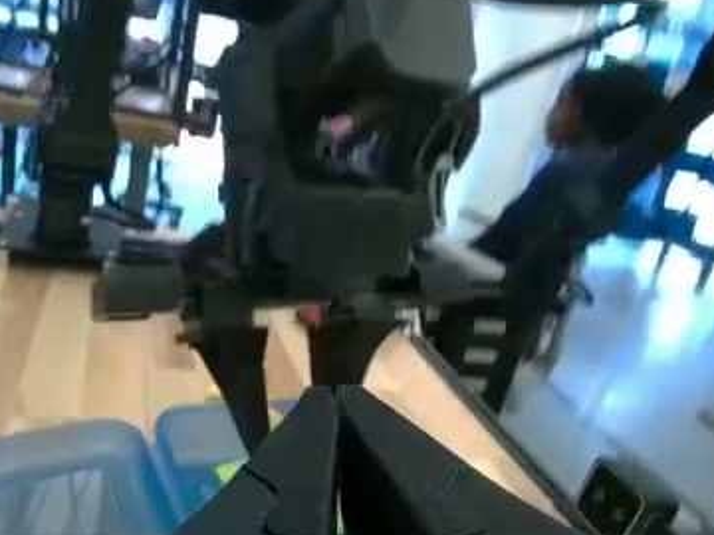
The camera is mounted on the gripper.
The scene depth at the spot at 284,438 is 82 mm.
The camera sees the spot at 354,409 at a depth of 94 mm.
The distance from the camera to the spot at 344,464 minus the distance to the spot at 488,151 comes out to -3741 mm.
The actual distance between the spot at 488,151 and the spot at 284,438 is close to 3878 mm.
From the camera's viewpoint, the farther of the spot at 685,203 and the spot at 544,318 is the spot at 685,203.
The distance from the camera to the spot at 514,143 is 3822 mm.
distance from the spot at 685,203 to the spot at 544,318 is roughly 4665 mm
